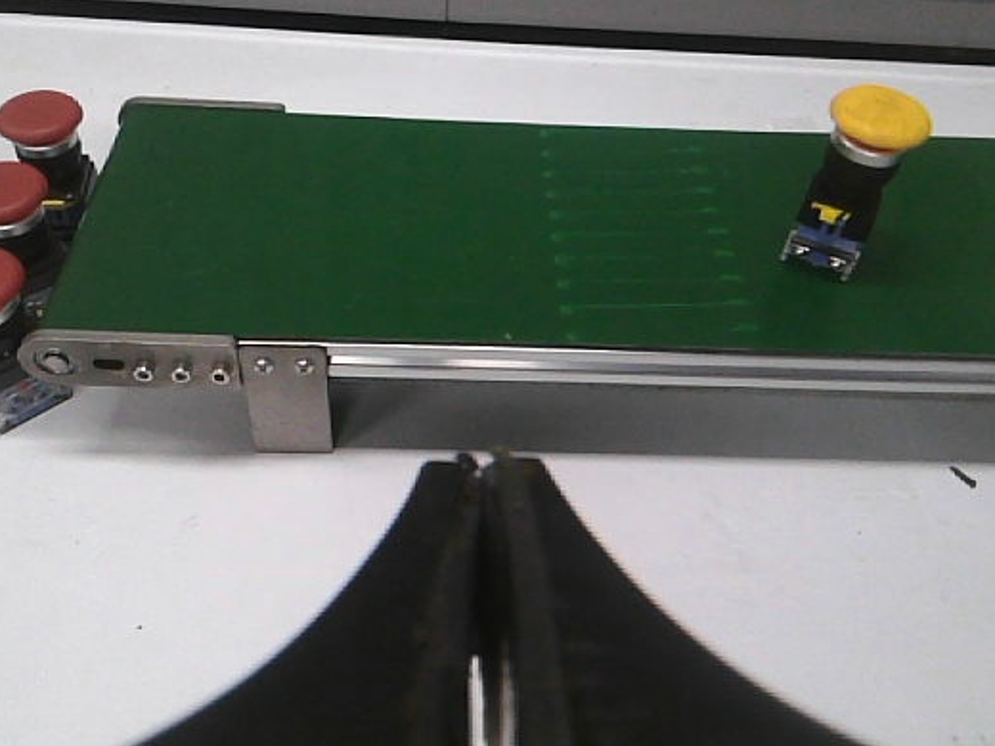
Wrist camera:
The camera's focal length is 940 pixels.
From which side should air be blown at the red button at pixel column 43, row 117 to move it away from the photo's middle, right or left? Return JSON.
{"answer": "right"}
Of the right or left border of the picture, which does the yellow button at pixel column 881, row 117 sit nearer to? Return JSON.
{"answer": "right"}
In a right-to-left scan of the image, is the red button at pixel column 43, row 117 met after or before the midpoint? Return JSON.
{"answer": "after"}
